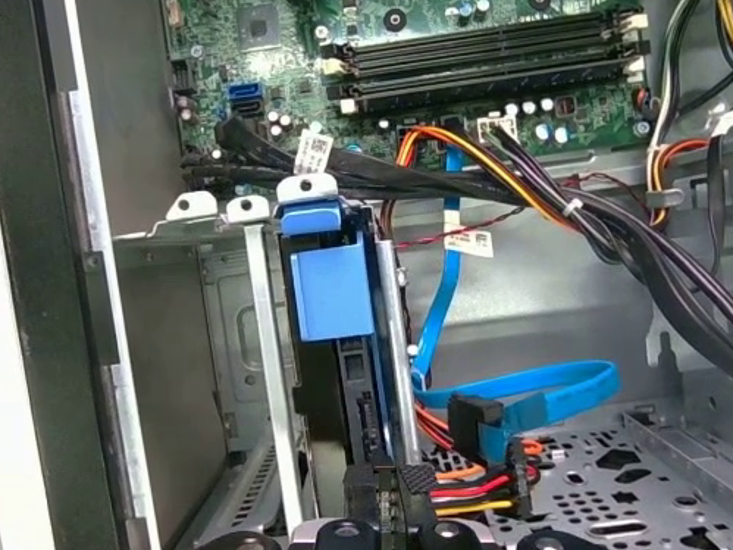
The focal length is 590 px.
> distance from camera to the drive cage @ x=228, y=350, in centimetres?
32.7
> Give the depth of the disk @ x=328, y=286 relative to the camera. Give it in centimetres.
17.0
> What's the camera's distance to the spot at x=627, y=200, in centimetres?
31.3
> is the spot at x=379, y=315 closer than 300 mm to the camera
Yep
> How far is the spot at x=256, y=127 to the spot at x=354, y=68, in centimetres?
5.9
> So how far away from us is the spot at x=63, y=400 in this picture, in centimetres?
15.6
